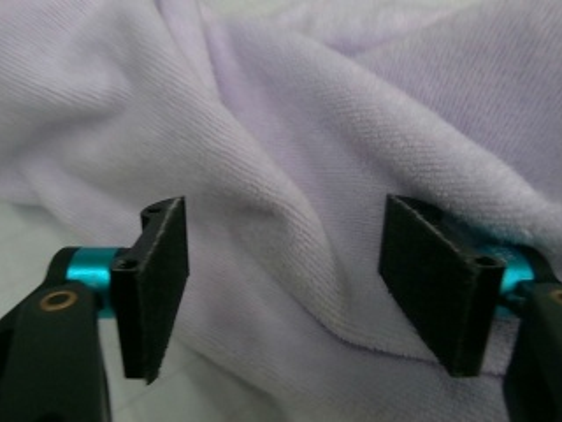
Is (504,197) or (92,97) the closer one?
(504,197)

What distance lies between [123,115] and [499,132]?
3.93 inches

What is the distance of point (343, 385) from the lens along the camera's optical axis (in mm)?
90

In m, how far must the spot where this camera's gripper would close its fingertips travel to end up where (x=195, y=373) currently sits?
0.051

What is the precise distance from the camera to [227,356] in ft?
0.380

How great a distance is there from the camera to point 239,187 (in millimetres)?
96

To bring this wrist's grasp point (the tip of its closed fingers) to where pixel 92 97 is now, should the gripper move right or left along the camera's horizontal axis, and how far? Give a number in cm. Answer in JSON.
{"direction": "left", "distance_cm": 5.4}

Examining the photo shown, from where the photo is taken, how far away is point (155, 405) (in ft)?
0.364

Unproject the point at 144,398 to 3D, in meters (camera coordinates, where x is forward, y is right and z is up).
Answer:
(0.112, -0.041, -0.057)

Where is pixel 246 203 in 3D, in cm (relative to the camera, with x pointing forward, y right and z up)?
(9.7, -0.9, 0.2)

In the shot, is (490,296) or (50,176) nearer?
(490,296)

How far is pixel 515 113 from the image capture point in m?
0.096

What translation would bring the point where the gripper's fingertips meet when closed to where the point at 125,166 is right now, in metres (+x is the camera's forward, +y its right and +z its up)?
(-0.005, -0.044, 0.020)

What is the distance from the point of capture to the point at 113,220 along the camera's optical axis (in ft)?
0.374

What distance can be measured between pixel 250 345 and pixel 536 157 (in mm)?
85

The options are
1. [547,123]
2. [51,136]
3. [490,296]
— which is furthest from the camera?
[51,136]

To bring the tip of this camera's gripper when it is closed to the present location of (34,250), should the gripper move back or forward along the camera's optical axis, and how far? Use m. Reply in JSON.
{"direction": "forward", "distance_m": 0.020}

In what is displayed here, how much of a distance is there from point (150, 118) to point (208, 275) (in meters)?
0.046

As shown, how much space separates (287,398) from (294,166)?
0.196 ft

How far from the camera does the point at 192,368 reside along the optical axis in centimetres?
11.7

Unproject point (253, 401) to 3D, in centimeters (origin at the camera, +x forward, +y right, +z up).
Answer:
(11.2, -0.8, -5.6)

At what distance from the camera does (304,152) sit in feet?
0.347

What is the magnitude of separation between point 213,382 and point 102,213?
6.2 centimetres

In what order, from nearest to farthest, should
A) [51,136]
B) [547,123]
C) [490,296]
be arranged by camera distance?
[490,296] < [547,123] < [51,136]

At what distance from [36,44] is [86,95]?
0.027m

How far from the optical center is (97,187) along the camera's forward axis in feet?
0.380
